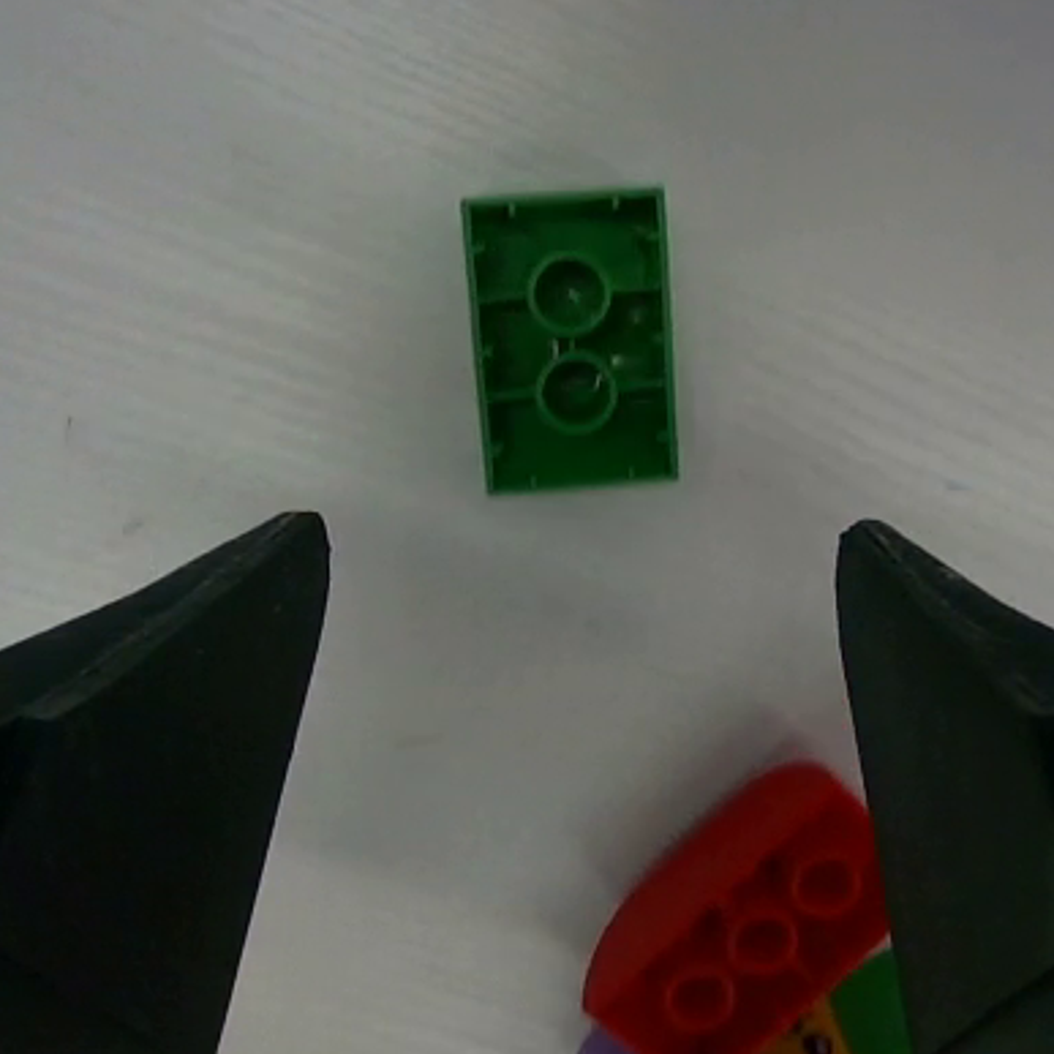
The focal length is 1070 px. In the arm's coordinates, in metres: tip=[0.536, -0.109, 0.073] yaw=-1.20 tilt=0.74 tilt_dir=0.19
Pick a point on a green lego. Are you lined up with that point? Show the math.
Green lego: pixel (565, 268)
Going straight down, the gripper lands at: (556, 502)
Offset right in the image ≈ 0.001 m
Offset up in the image ≈ 0.037 m
Image right, in the arm's axes = (cos(yaw), sin(yaw)) = (cos(-1.20), sin(-1.20)) = (0.362, -0.932)
Image up, in the arm's axes = (-sin(yaw), cos(yaw)) = (0.932, 0.362)
Move = offset right * image right + offset up * image up = 0.001 * (0.362, -0.932) + 0.037 * (0.932, 0.362) = (0.035, 0.012) m
Target = tip + move = (0.536, -0.109) + (0.035, 0.012) = (0.571, -0.097) m
Distance to move = sqrt(0.035^2 + 0.012^2) = 0.037 m
Lined up (within 0.02 m)? 0.037 >= 0.02, so no
